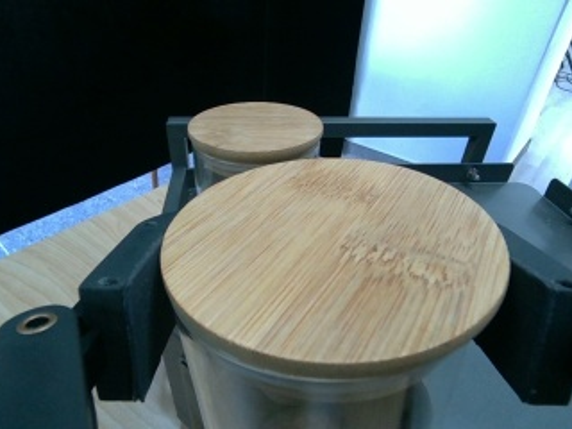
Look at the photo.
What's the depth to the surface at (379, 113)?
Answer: Approximately 172 centimetres.
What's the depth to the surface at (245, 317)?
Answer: Approximately 6 centimetres.
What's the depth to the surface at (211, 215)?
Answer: Approximately 8 centimetres.
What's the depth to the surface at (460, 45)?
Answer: Approximately 140 centimetres.
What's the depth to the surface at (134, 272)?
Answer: Approximately 7 centimetres.
